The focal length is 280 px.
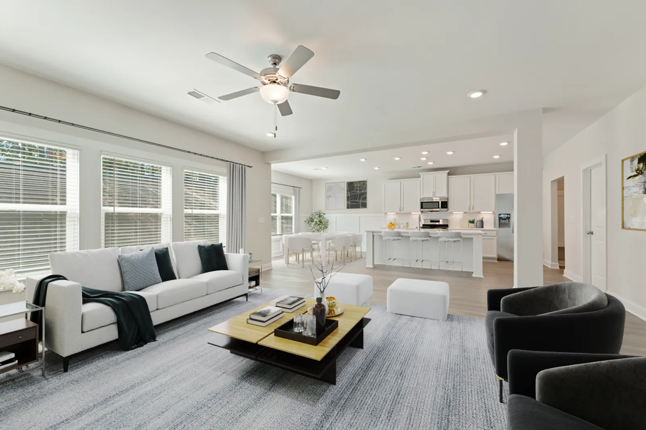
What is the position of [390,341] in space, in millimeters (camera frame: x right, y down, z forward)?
(672, 1260, 2781)

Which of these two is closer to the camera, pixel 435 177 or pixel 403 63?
pixel 403 63

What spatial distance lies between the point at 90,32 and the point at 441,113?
162 inches

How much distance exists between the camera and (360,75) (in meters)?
3.01

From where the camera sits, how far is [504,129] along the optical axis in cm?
414

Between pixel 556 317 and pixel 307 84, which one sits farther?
pixel 307 84

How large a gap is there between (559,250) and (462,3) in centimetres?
943

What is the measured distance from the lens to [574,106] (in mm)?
3816

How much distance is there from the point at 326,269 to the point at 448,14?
5.34 meters

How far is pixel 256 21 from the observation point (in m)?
2.20

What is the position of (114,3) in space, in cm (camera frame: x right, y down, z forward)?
(-150, -152, 201)

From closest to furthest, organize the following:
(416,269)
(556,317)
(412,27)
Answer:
(556,317) → (412,27) → (416,269)

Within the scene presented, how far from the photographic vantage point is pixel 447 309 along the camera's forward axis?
11.3 ft

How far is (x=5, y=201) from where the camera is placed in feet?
9.52

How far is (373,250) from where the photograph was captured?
702 cm

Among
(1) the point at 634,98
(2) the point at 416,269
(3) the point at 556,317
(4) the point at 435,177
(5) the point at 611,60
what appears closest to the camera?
(3) the point at 556,317

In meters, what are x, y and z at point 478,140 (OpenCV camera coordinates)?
(3.10, -1.49, 5.59)

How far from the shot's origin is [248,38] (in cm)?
241

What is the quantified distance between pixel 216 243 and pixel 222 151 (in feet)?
5.84

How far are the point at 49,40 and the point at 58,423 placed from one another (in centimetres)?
299

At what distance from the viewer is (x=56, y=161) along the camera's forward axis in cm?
330

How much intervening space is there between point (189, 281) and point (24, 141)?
7.53 feet

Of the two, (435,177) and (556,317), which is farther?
(435,177)
